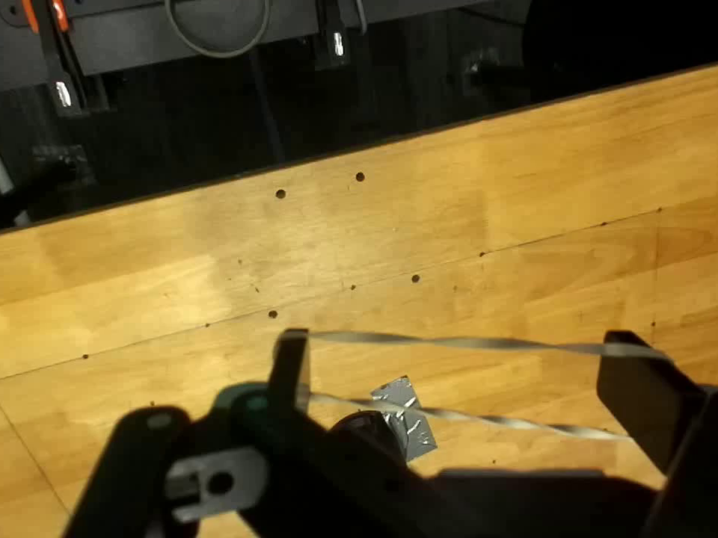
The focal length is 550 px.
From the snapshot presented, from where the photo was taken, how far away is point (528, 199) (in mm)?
611

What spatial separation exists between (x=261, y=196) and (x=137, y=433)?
47.0 cm

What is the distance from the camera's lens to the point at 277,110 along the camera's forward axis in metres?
1.439

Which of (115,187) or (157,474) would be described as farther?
(115,187)

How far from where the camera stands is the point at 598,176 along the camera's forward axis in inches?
24.23

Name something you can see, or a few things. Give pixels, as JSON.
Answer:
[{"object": "pale elastic", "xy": [500, 344]}]

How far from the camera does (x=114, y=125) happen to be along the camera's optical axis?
138.6 centimetres

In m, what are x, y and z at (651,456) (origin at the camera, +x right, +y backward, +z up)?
(0.071, -0.134, -0.046)

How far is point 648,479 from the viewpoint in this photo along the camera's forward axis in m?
0.815

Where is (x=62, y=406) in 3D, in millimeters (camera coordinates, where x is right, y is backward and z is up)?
(-331, -608, -153)

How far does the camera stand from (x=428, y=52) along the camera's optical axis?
1450 mm

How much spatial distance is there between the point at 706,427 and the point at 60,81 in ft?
1.687

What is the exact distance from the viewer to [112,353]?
1.952 ft

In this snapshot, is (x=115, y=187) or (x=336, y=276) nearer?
(x=336, y=276)

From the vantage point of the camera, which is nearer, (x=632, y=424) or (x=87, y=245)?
(x=632, y=424)

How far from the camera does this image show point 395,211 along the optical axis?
1.933 ft

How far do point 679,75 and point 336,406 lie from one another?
0.526 m

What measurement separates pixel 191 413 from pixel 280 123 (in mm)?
983
